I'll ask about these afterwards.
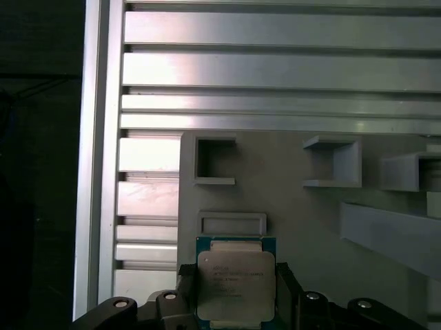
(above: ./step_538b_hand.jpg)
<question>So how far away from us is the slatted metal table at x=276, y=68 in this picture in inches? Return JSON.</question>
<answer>{"result_in": 9.9}</answer>
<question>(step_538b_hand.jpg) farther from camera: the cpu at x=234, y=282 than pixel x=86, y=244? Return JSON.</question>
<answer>{"result": false}</answer>
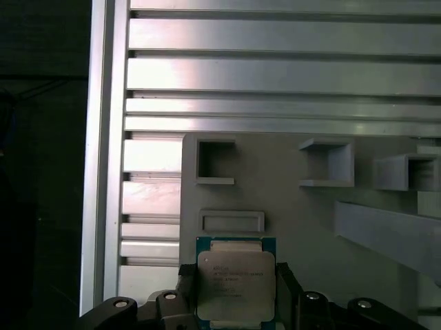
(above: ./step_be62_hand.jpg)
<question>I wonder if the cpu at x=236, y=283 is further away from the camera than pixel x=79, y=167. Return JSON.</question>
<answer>{"result": false}</answer>
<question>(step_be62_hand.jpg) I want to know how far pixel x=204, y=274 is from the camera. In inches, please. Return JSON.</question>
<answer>{"result_in": 5.8}</answer>
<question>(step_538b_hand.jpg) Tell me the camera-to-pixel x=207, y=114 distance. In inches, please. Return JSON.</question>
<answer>{"result_in": 9.9}</answer>
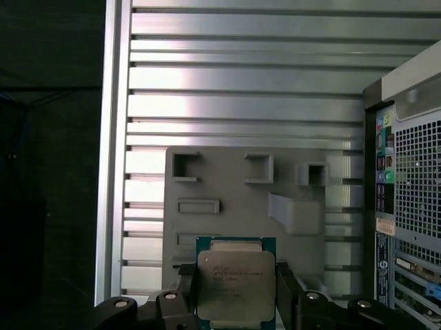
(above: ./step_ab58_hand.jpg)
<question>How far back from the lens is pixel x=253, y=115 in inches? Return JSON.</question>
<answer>{"result_in": 15.1}</answer>
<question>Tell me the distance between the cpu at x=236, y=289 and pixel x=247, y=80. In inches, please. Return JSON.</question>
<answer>{"result_in": 12.0}</answer>
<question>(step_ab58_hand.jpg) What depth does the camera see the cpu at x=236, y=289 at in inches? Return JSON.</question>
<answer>{"result_in": 5.8}</answer>
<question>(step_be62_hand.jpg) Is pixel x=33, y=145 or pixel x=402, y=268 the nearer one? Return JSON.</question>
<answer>{"result": "pixel x=402, y=268"}</answer>
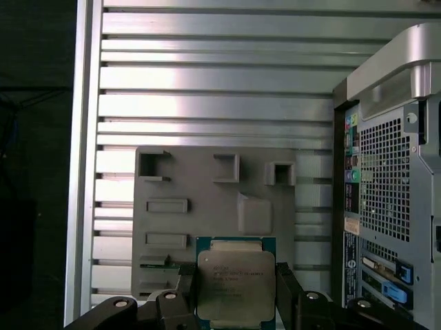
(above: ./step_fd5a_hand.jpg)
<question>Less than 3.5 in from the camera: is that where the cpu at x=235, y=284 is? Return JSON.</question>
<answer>{"result": false}</answer>
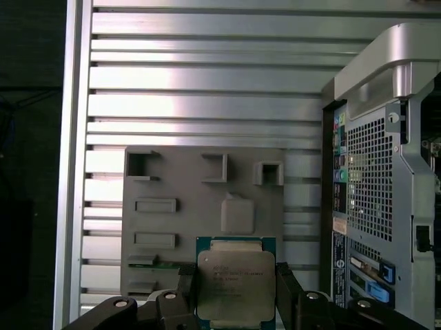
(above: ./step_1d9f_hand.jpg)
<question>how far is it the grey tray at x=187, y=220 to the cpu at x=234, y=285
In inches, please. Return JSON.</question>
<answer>{"result_in": 9.0}</answer>
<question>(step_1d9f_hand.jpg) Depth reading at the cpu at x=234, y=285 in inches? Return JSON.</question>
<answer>{"result_in": 5.9}</answer>
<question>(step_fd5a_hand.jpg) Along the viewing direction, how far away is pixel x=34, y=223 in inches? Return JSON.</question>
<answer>{"result_in": 48.2}</answer>
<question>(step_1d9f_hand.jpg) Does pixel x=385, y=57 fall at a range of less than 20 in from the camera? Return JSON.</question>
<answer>{"result": true}</answer>
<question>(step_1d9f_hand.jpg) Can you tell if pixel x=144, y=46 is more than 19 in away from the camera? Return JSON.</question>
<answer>{"result": false}</answer>
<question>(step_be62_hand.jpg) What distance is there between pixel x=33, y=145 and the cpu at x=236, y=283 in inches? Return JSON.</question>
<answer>{"result_in": 49.7}</answer>
